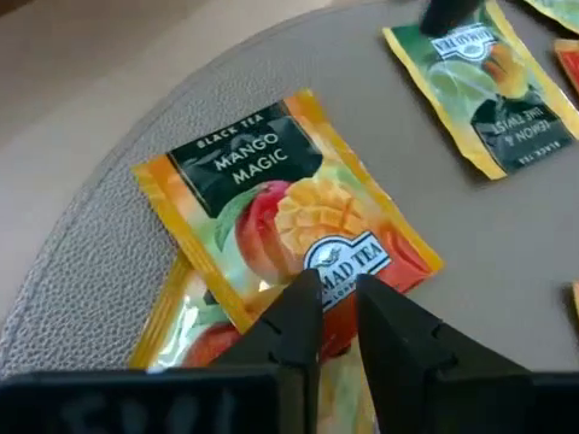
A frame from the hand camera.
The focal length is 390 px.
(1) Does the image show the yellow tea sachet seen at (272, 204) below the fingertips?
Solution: no
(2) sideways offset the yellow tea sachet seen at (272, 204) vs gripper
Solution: left: 20 millimeters
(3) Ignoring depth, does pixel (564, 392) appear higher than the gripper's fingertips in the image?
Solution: no
